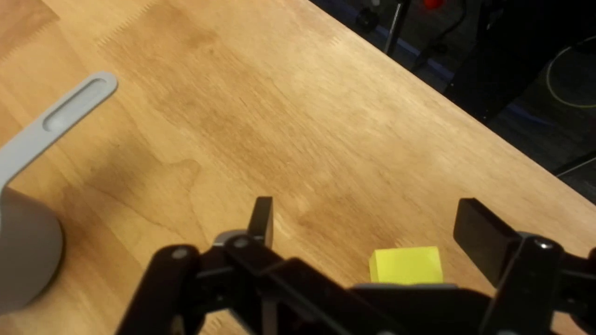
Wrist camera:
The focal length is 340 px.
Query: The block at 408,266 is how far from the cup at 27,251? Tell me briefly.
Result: Straight-line distance, the cup at 27,251 to the block at 408,266: 8.2in.
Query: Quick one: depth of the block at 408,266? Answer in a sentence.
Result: From the lens, the block at 408,266 is about 7.2in away.
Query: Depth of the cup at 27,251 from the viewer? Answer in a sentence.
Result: From where the picture was taken, the cup at 27,251 is about 7.4in away.
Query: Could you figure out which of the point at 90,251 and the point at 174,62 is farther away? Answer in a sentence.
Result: Of the pair the point at 90,251 and the point at 174,62, the one farther out is the point at 174,62.
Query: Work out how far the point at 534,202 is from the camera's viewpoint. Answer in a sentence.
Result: Relative to the camera, the point at 534,202 sits at a depth of 8.5in.
